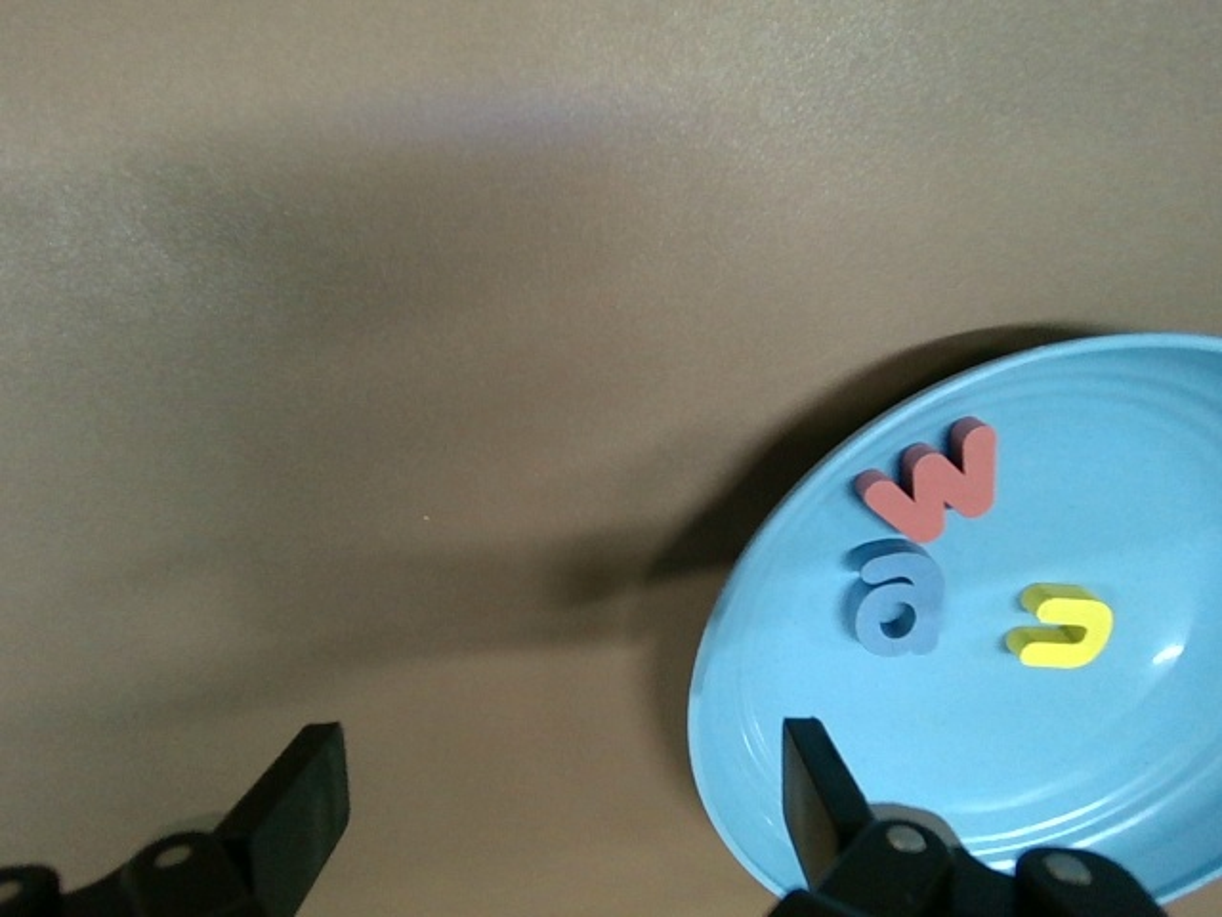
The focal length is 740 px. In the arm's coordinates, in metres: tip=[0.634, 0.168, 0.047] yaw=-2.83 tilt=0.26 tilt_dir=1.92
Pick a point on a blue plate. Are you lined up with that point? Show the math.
Blue plate: at (1096, 755)
Spot straight below the gripper: (573, 607)
Error right in the picture: about 0.164 m
Error up in the picture: about -0.058 m
Picture right, in the arm's axes = (cos(yaw), sin(yaw)) = (cos(-2.83), sin(-2.83)) = (-0.952, -0.307)
Picture up, in the arm's axes = (-sin(yaw), cos(yaw)) = (0.307, -0.952)
Move = error right * picture right + error up * picture up = 0.164 * (-0.952, -0.307) + (-0.058) * (0.307, -0.952) = (-0.174, 0.005) m
Goal = tip + move = (0.634, 0.168) + (-0.174, 0.005) = (0.460, 0.173) m
Distance to move = sqrt((-0.174)^2 + 0.005^2) = 0.174 m
Lined up (within 0.02 m)? 0.174 >= 0.02, so no
